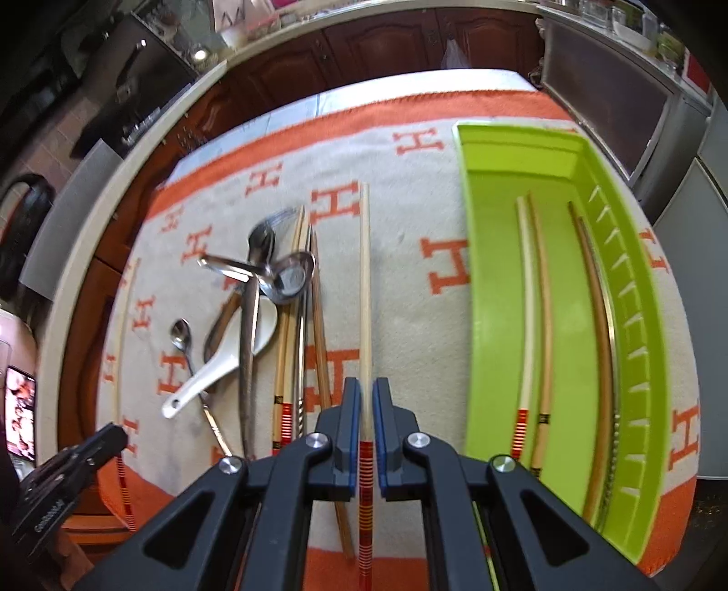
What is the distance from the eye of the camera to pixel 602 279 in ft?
0.46

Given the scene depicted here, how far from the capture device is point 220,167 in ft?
1.10

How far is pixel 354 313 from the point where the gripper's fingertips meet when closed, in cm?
6.9

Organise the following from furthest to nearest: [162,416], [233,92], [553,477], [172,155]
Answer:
[233,92]
[172,155]
[162,416]
[553,477]

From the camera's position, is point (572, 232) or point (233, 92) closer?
point (572, 232)

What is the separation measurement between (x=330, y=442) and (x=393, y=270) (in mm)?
135

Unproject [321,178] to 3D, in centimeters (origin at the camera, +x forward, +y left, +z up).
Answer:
(25.0, 4.3, 13.3)

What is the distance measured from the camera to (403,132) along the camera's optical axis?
9.77 inches

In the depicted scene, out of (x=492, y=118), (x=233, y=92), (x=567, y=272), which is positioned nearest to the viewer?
(x=567, y=272)

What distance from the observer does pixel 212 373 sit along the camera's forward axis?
0.18 metres

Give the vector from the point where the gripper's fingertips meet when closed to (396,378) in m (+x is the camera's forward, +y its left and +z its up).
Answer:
(0.034, -0.018, -0.002)

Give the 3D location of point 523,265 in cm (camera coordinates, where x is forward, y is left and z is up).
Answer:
(16.3, -10.6, 3.2)

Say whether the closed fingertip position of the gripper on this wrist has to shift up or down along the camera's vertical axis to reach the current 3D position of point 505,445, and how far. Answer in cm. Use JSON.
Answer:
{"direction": "down", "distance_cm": 3.8}

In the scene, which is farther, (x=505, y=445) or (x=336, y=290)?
(x=336, y=290)

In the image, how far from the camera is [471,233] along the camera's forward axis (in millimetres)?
131

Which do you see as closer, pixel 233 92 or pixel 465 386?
pixel 465 386

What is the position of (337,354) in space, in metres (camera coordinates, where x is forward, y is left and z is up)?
(0.179, 0.018, -0.027)

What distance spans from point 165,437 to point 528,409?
0.971 feet

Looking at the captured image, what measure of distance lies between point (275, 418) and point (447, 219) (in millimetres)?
188

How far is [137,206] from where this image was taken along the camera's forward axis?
1.353 ft

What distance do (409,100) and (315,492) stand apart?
388mm

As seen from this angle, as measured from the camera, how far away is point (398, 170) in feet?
0.74

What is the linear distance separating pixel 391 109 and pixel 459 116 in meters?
0.09

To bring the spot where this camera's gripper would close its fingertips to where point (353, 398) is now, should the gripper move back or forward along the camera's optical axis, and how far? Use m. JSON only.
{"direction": "back", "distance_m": 0.026}

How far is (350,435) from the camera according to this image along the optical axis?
8.1cm

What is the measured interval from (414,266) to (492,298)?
0.06 meters

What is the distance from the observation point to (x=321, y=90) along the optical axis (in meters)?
0.76
